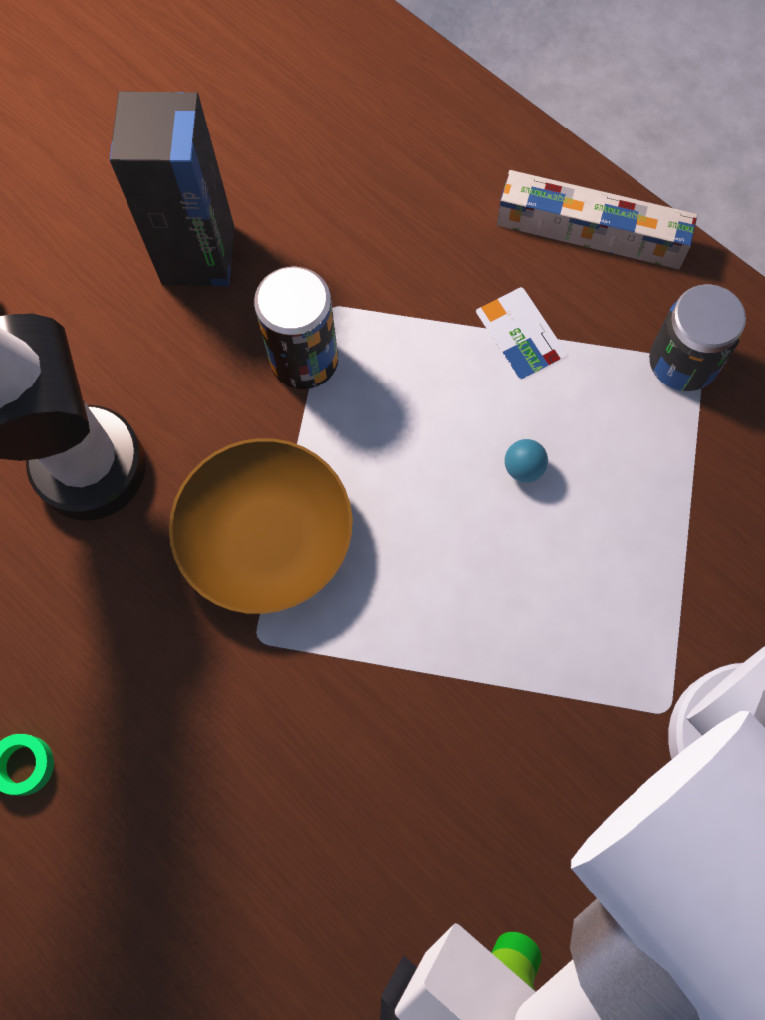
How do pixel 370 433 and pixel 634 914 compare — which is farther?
pixel 370 433

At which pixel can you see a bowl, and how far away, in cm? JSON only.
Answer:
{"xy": [260, 525], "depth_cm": 95.9}

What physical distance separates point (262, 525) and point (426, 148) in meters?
0.441

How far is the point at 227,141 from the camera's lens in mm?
1094

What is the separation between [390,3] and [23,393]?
665 millimetres

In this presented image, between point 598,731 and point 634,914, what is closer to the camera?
point 634,914

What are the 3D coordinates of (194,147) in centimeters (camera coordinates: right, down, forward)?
(-15.6, -30.0, 86.4)

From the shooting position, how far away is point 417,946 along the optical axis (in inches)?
33.45

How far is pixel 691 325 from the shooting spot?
0.913 m

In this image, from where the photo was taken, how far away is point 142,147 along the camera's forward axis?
0.856 metres

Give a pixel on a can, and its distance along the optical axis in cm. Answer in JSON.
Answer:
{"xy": [297, 327], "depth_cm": 88.9}

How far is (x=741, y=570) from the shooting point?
0.942 meters

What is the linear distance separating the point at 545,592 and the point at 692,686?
0.491 feet

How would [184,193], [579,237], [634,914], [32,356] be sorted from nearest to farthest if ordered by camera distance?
[634,914], [32,356], [184,193], [579,237]

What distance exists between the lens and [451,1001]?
0.468 m

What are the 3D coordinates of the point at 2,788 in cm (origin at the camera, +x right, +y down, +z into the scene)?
(-32.0, 23.4, 87.6)

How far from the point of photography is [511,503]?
0.965m

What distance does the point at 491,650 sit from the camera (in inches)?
36.34

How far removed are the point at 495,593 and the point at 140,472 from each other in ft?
1.129
